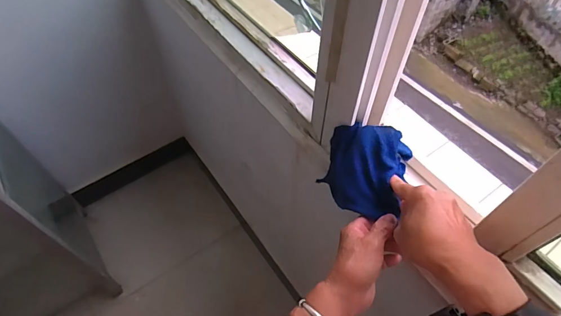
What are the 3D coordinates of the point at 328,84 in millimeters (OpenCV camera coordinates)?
(65, -99, 474)

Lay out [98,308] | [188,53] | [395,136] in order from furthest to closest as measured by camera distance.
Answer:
[98,308] → [188,53] → [395,136]

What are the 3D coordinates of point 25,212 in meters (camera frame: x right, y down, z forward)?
(-0.564, 0.120, 0.782)

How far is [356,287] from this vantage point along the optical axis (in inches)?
14.51

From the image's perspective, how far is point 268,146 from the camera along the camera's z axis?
28.14 inches

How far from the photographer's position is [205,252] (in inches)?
51.60

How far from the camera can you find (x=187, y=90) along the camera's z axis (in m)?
1.086

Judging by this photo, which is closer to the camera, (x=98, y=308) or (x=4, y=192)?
(x=4, y=192)

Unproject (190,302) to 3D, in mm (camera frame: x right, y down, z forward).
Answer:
(-321, 514, 1263)

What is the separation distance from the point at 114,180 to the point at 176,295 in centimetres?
51.6

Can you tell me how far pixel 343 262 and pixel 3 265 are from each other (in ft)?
2.904

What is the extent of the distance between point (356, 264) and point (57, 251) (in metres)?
0.855

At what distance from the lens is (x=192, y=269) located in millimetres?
1289

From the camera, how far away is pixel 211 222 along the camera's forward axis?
1347mm

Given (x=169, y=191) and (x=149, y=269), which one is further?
(x=169, y=191)

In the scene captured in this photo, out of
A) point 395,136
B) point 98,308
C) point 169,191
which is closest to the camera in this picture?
point 395,136

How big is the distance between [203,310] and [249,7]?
40.26 inches

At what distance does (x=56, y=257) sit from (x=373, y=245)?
891mm

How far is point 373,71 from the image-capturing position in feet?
1.359

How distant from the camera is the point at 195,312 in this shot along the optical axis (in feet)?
4.105

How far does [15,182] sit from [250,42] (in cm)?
63.1

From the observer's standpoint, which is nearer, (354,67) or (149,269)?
(354,67)

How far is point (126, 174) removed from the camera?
56.39 inches
